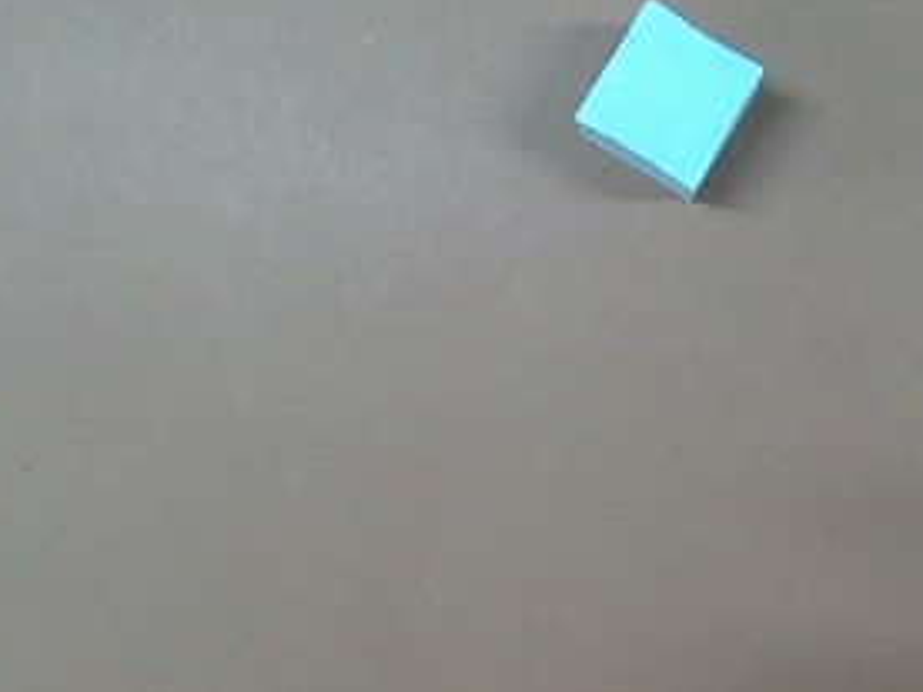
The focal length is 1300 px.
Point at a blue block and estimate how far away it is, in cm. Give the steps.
Location: (670, 98)
Edge pixels: (629, 166), (710, 35)
Size in pixels = √((710 − 629)² + (166 − 35)²) = 154 px
True size ≈ 6.4 cm
Depth = focal length × true size ÷ size in pixels = 1300 × 6.4 ÷ 154 = 54.0 cm
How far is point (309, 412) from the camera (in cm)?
63.9
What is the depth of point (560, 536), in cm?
64.4
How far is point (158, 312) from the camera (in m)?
0.635
